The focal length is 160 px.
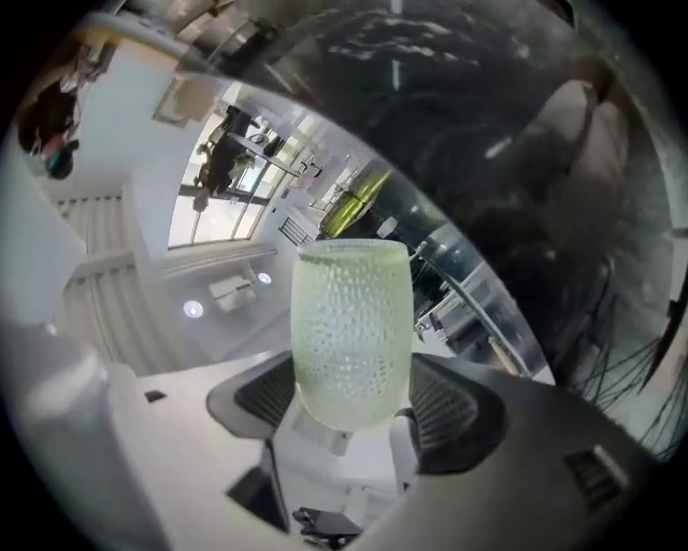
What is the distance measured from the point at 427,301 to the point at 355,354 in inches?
49.91

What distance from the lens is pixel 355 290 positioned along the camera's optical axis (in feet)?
0.253

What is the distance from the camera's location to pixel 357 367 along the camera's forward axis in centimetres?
7.9

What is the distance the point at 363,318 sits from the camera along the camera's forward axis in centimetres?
7.8

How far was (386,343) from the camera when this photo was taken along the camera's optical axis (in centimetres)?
8.1

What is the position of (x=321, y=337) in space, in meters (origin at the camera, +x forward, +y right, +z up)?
(0.082, -0.013, -0.034)

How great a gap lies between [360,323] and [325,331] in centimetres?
1.9

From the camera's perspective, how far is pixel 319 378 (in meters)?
0.085

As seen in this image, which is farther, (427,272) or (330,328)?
(427,272)

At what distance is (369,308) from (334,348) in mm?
28

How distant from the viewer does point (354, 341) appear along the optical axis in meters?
0.079

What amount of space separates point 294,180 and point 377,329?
557.1 centimetres

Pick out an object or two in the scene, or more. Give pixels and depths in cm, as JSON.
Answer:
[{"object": "cup", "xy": [352, 318], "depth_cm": 7.8}]

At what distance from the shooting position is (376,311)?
0.260 feet

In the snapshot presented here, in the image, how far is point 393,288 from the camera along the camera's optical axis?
82mm

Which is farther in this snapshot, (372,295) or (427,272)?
(427,272)

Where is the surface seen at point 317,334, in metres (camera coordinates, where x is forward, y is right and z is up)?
(0.083, -0.016, -0.032)

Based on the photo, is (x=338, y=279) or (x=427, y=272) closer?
(x=338, y=279)
